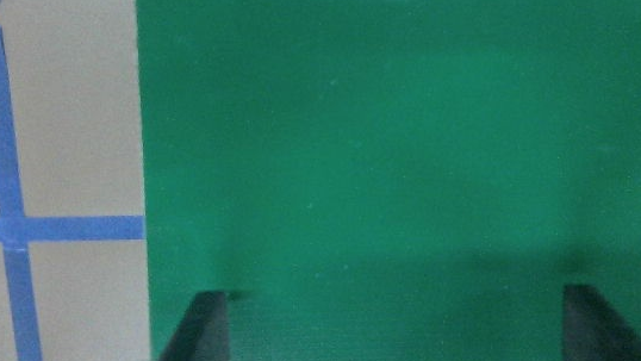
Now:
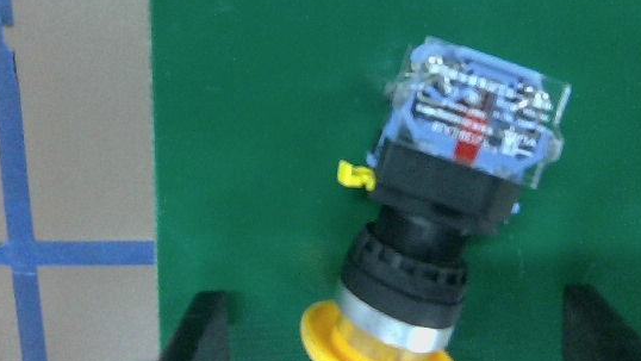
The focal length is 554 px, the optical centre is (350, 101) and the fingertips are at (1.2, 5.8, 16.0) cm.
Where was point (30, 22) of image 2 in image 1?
[17, 0]
